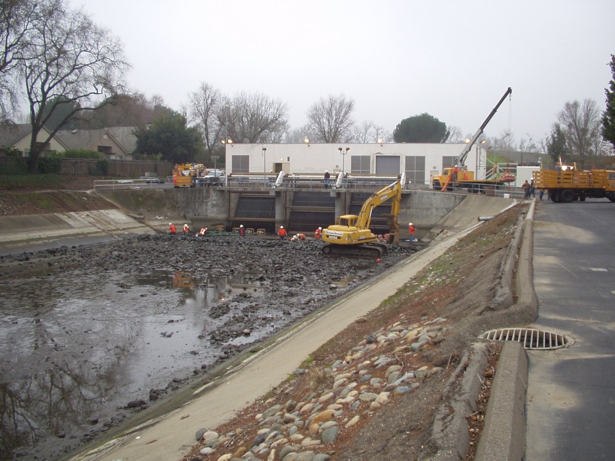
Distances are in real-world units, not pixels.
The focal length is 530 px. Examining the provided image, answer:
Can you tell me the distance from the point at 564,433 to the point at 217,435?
4.60m

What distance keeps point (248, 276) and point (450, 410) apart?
20550 mm

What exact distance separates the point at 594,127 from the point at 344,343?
8118cm

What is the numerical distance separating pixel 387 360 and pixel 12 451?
6.90 metres

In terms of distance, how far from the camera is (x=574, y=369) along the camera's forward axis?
6.79m

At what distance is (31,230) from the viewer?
1346 inches

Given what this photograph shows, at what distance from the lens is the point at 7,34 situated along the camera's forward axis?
121 feet

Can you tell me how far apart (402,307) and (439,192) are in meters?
30.4

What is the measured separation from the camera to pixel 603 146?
76938 millimetres

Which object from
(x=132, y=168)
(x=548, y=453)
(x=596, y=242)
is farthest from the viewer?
(x=132, y=168)

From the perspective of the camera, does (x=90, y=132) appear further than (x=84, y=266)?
Yes

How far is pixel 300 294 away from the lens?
2161cm

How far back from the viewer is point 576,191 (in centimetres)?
3419

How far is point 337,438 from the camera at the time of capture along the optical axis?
589 centimetres

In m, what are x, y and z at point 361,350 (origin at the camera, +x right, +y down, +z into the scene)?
(0.99, 2.19, 9.74)

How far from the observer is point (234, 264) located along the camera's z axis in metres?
28.5

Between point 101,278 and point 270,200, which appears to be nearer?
point 101,278

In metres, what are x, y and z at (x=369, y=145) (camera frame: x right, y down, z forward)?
(6.28, -8.69, 54.34)

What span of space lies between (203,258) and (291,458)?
24508 mm

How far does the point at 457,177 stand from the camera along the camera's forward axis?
43.1 m

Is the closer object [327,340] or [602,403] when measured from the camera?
[602,403]

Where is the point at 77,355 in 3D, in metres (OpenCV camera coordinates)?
(-6.09, 3.32, 14.18)

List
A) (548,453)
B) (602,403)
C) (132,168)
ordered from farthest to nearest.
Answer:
(132,168), (602,403), (548,453)
